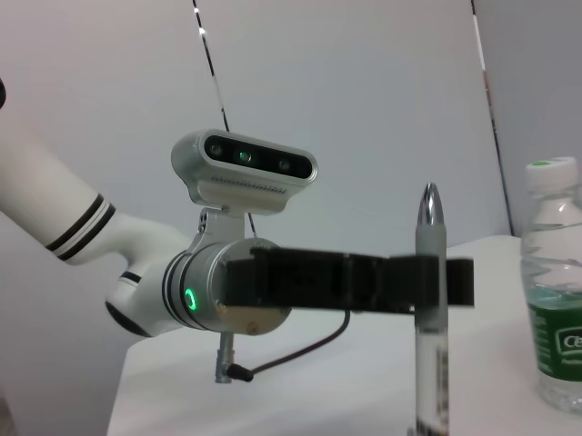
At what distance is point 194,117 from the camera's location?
30.08 inches

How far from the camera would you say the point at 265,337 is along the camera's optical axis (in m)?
0.667

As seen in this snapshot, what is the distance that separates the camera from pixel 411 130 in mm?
818

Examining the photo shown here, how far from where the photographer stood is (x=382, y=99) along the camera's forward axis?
80.3 cm

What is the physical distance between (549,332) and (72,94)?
25.04 inches

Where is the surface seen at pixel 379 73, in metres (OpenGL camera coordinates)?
(0.119, 0.211, -0.797)

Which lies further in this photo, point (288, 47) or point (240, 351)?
point (288, 47)

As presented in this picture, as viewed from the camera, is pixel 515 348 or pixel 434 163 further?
pixel 434 163

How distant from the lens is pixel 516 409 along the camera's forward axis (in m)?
0.409

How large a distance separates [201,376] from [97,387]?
266mm

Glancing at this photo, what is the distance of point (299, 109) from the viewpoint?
786 millimetres

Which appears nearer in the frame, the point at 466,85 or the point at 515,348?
the point at 515,348

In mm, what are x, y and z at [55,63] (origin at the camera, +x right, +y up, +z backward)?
(-315, 204, -724)

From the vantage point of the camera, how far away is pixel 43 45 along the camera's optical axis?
2.359 ft

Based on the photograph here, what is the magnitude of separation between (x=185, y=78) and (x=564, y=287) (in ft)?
1.844

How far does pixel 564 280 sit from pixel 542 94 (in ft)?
1.406

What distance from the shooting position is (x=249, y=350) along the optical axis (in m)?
0.640
